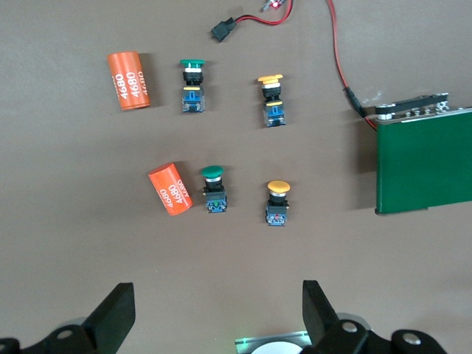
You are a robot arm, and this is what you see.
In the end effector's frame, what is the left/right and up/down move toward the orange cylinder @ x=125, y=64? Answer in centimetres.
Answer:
It's 15.4 centimetres left and 20.8 centimetres up in the gripper's frame.
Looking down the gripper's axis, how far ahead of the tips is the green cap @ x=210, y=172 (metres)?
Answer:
0.322 metres ahead.
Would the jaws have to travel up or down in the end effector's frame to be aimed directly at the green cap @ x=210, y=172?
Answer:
In the end effector's frame, the vertical direction toward the green cap @ x=210, y=172 is up.
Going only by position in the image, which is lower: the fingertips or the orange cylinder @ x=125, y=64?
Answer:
In the image, the fingertips appear lower than the orange cylinder @ x=125, y=64.
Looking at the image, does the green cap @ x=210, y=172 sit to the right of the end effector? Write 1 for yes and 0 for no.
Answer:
0
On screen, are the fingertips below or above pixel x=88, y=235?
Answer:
In the image, the fingertips are below pixel x=88, y=235.
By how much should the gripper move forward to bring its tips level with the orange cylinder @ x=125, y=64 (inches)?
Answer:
10.5 inches more.
